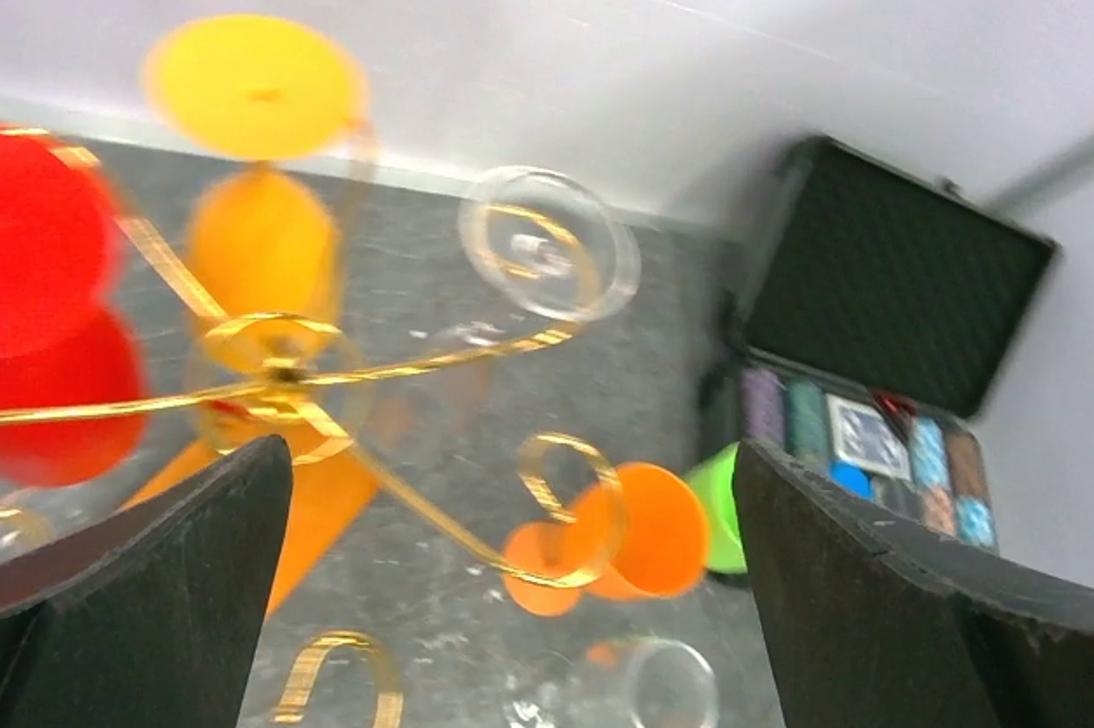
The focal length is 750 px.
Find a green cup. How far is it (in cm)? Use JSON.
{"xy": [710, 478], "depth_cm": 51.3}
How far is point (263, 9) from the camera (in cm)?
54.9
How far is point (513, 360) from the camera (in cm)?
67.4
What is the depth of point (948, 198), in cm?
72.5
